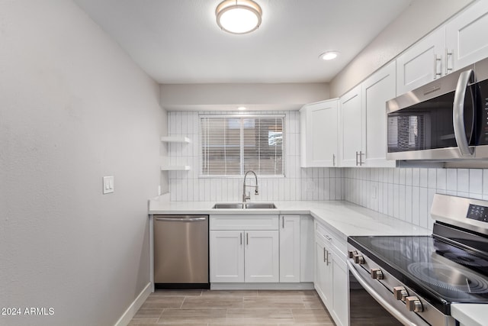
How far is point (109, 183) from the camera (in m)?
1.878
